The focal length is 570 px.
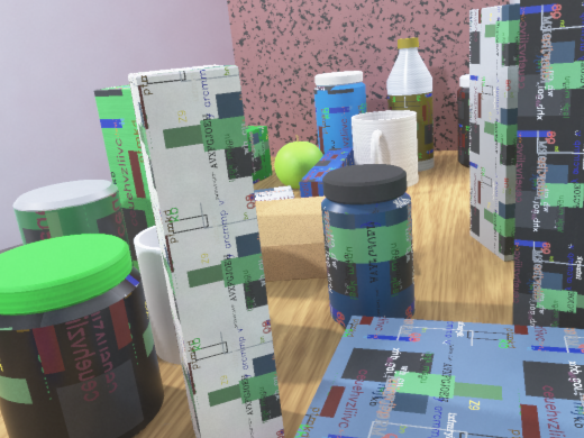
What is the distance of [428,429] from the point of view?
0.845 ft

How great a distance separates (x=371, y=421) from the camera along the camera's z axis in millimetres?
267

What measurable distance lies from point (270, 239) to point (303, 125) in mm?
550

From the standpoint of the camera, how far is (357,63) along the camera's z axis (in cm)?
96.0

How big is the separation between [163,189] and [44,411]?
0.453 ft

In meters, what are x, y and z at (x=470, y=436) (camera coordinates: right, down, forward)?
(0.080, 0.097, 0.250)

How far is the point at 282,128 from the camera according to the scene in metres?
1.037

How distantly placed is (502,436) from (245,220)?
14.9 centimetres

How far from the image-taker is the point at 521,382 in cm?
28.4

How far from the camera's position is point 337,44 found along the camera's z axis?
96.0 cm

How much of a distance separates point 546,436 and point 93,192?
1.075 feet

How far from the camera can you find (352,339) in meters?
0.342

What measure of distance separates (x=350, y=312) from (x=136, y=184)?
8.70 inches

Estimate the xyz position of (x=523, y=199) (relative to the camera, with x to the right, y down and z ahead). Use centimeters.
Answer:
(14.8, -1.3, 35.8)

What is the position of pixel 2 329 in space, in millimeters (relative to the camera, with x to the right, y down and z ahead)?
(-138, 53, 274)

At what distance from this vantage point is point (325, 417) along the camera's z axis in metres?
0.274

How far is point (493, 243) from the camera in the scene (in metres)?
0.509
